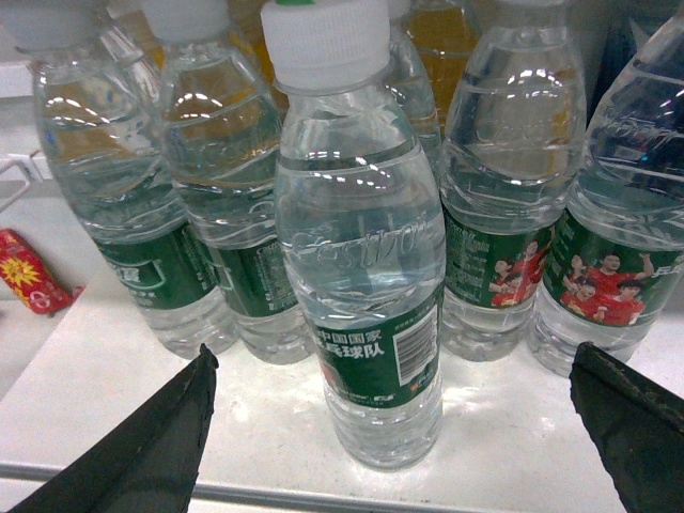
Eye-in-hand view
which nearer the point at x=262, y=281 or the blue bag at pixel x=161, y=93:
Not visible.
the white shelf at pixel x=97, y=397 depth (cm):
30.5
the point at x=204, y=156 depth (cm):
19.8
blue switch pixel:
No blue switch in view.
